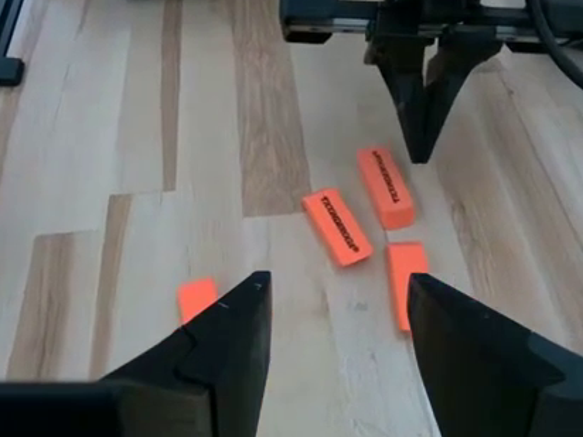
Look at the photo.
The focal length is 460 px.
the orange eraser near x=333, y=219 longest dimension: 2.0 inches.
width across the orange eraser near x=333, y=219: 0.9 inches.
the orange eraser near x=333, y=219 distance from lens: 11.1 inches.
